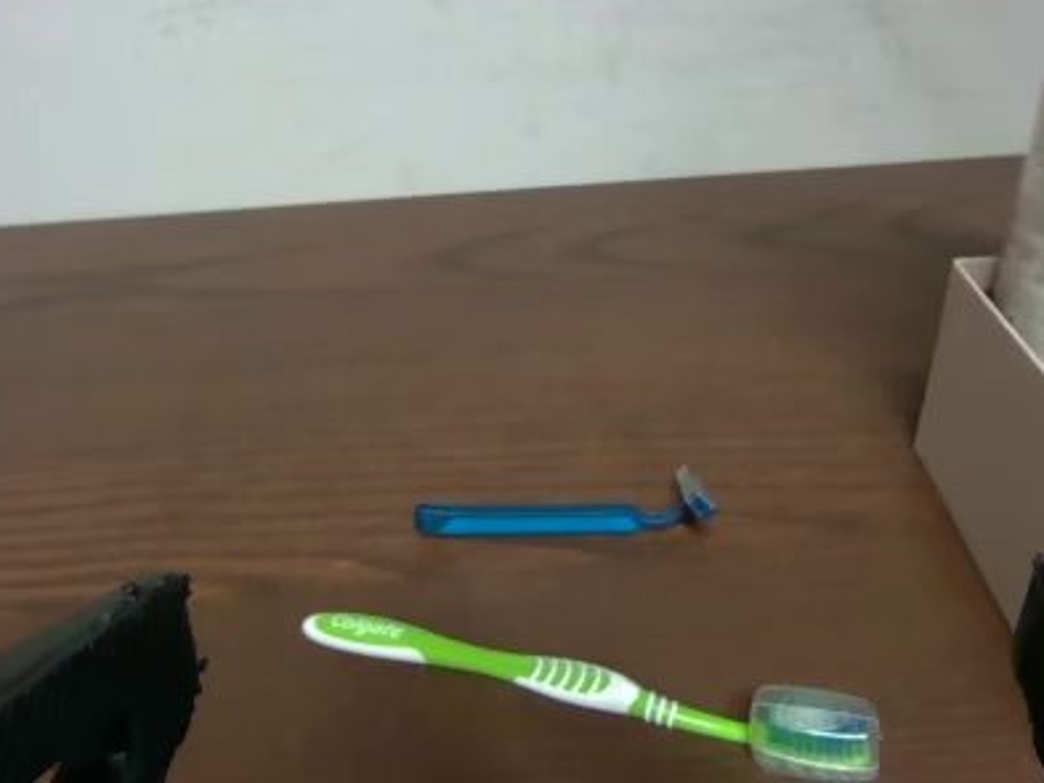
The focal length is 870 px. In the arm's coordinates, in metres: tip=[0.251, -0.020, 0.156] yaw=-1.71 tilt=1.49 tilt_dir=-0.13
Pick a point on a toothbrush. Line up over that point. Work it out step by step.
Toothbrush: pixel (814, 739)
Spot straight below the gripper: below the picture
Gap right in the picture ≈ 0.064 m
Gap up in the picture ≈ 0.084 m
Picture right, in the arm's axes = (cos(yaw), sin(yaw)) = (cos(-1.71), sin(-1.71)) = (-0.139, -0.990)
Picture up, in the arm's axes = (-sin(yaw), cos(yaw)) = (0.990, -0.139)
Move = gap right · picture right + gap up · picture up = 0.064 · (-0.139, -0.990) + 0.084 · (0.990, -0.139) = (0.074, -0.075) m
Target = tip + move = (0.251, -0.020) + (0.074, -0.075) = (0.325, -0.095) m
Distance to move = √(0.074² + (-0.075)²) = 0.105 m
Lined up before the move (within 0.02 m)? 0.105 ≥ 0.02, so no
